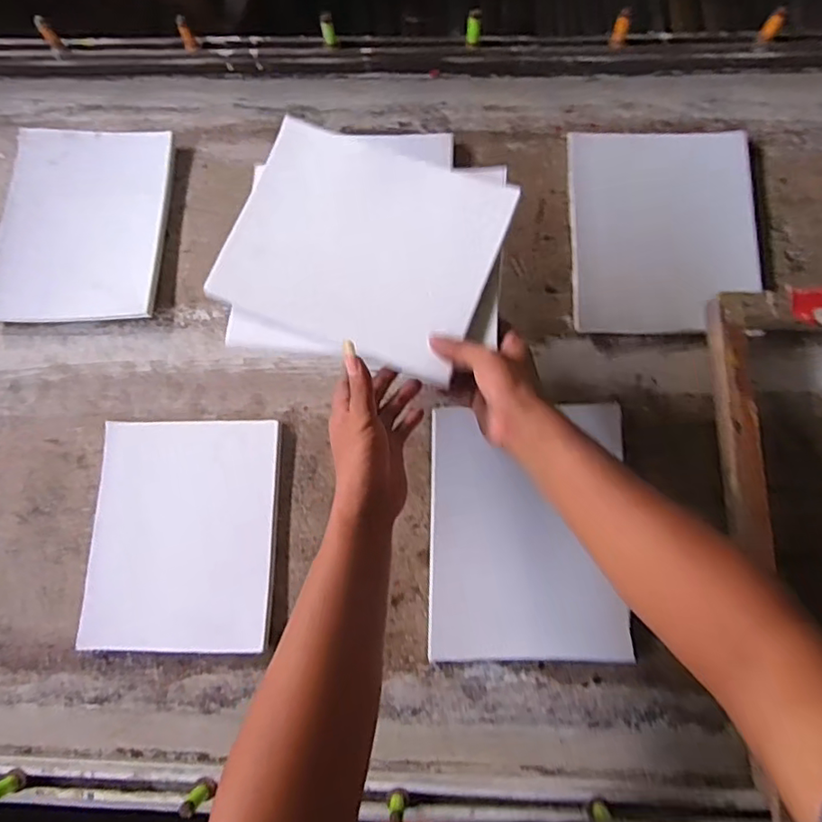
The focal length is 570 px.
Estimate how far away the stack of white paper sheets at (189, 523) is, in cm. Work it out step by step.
Opposite edges: (176, 421), (176, 653)
Real size ≈ 26.4 cm
Size in pixels = 653 - 421 = 232 px
Depth = focal length × real size / size in pixels = 570 × 26.4 / 232 = 64.9 cm
